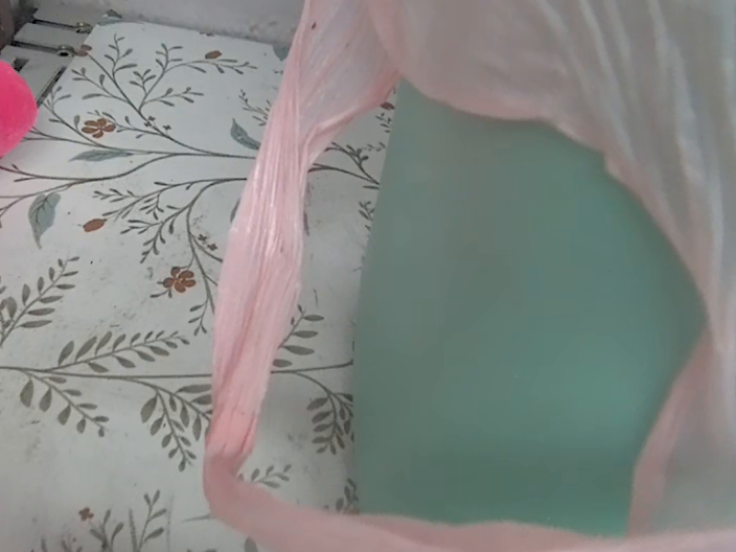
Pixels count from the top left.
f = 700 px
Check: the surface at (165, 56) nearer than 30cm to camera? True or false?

False

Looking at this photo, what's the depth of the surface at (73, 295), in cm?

25.5cm

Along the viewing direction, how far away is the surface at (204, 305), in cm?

26.5cm

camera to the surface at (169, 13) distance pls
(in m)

0.437m

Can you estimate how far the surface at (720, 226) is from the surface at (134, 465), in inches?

7.1in

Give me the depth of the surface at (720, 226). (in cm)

8.7cm

